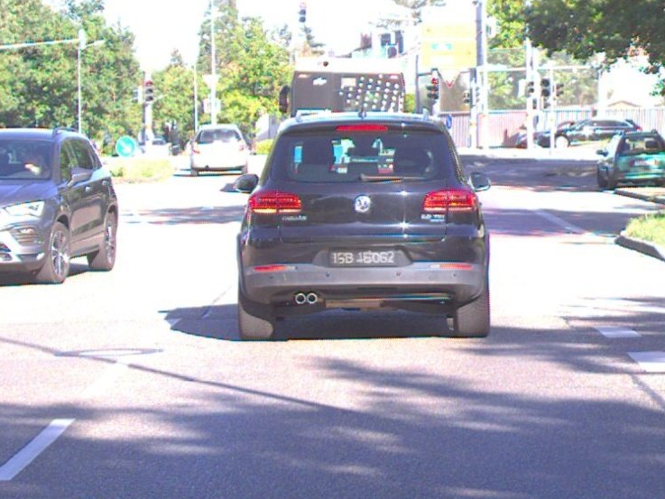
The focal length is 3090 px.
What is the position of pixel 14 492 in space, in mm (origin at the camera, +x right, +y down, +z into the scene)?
(-1363, 1035, 13363)

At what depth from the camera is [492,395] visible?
59.0 feet

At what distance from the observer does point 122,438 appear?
51.5ft

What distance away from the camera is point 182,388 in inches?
743

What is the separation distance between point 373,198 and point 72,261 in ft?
34.5

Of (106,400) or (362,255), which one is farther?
(362,255)

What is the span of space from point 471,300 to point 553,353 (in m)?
0.68

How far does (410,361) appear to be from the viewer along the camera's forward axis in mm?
20888

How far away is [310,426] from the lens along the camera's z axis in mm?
16230

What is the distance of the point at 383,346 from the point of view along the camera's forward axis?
72.5 ft

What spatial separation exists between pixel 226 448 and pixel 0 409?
106 inches

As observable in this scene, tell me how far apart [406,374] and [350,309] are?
217cm

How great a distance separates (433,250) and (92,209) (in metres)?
10.9

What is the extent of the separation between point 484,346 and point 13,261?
10455 mm

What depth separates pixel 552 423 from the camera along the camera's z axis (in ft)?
53.8

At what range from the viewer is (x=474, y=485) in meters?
13.7

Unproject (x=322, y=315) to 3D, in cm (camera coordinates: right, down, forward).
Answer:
(-7, 47, 2204)

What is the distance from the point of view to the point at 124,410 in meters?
17.5

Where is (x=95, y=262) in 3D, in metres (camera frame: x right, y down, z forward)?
(-2.46, 0.13, 32.09)
